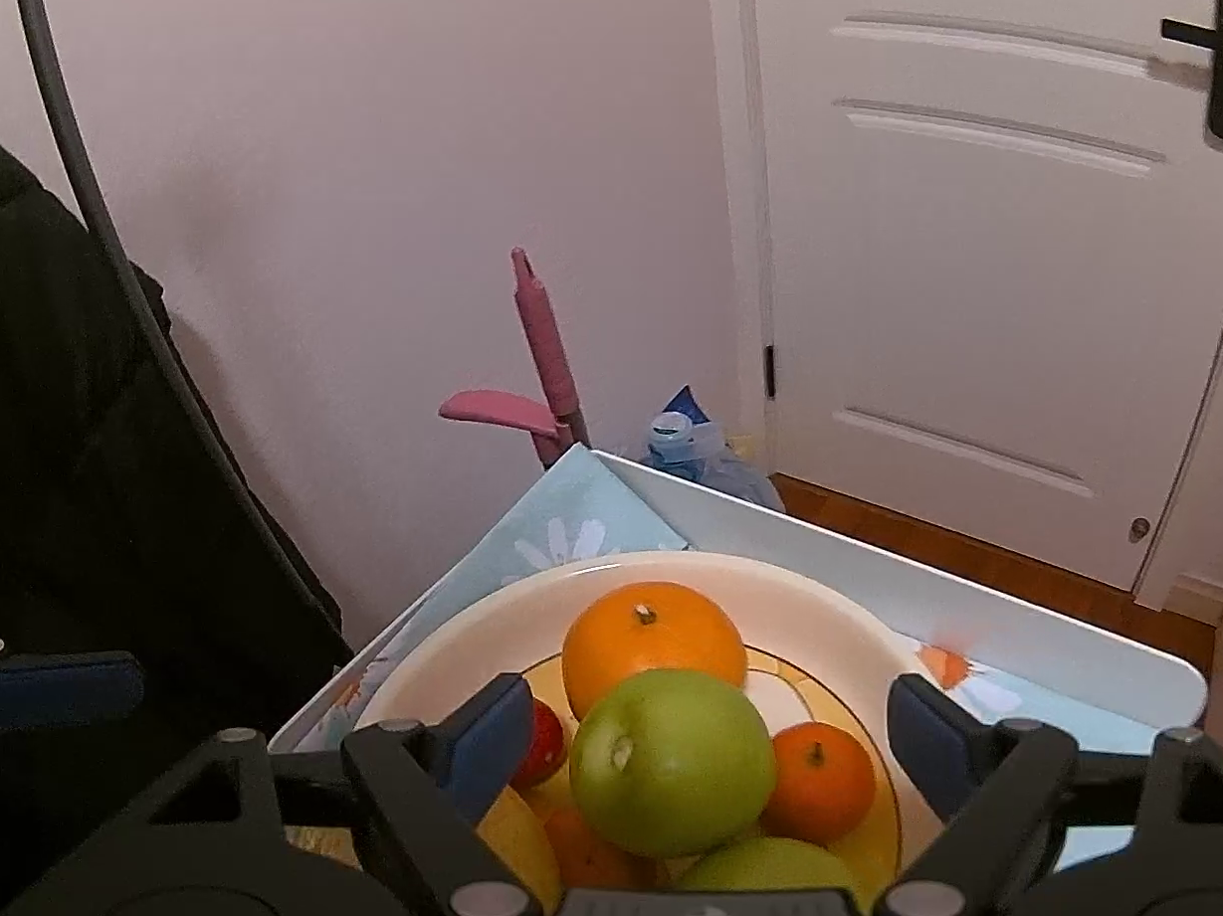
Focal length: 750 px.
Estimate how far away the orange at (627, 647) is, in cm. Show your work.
Physical span ≈ 5.7 cm
Opposite edges: (561, 662), (733, 624)
Span in pixels = √((733 − 561)² + (662 − 624)²) = 176 px
Depth = focal length × physical span ÷ span in pixels = 750 × 5.7 ÷ 176 = 24.3 cm
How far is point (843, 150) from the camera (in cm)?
102.7
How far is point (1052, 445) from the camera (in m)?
1.135
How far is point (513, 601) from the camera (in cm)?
26.9
